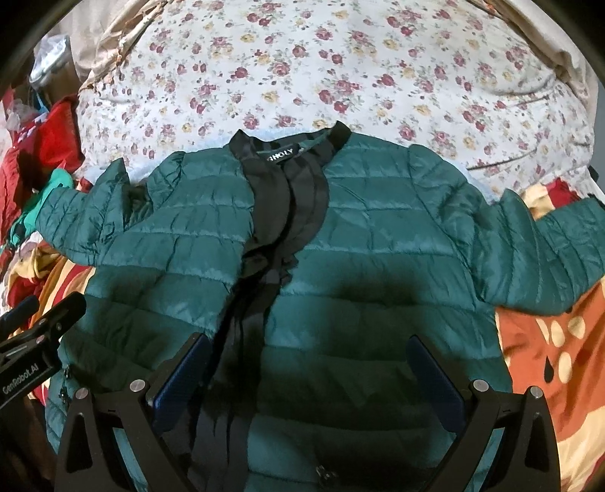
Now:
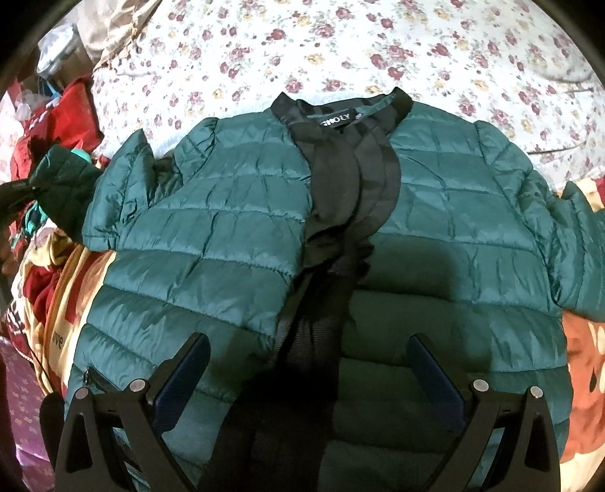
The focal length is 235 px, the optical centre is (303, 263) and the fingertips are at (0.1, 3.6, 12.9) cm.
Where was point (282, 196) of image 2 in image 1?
[230, 223]
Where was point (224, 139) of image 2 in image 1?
[188, 172]
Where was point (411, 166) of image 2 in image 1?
[339, 192]
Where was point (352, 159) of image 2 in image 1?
[287, 190]
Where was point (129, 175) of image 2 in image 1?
[109, 200]
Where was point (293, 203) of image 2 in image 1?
[238, 228]
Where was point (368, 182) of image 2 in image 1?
[300, 208]
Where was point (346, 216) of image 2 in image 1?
[275, 237]
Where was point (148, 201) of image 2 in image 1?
[124, 224]
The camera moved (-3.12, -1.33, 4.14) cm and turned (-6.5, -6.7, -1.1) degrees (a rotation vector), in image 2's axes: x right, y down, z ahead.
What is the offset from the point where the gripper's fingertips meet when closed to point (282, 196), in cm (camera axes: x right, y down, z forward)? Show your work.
Same point in image 1: (230, 223)
Lens distortion: too large to triangulate
Depth ≈ 20.1 cm
Right of the camera ≈ -1.9 cm
Down from the camera ≈ -5.9 cm
Offset = (right, down, depth) - fingertips = (-1.9, -5.9, 20.1) - (0.1, 3.6, 12.9) = (-2.0, -9.5, 7.2) cm
Between the fingers? no
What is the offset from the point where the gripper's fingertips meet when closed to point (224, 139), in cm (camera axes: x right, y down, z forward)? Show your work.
Same point in image 1: (188, 172)
Lens distortion: too large to triangulate
Depth ≈ 25.8 cm
Right of the camera ≈ -10.1 cm
Down from the camera ≈ -15.8 cm
Offset = (right, down, depth) - fingertips = (-10.1, -15.8, 25.8) - (0.1, 3.6, 12.9) = (-10.2, -19.4, 12.9) cm
Between the fingers? no
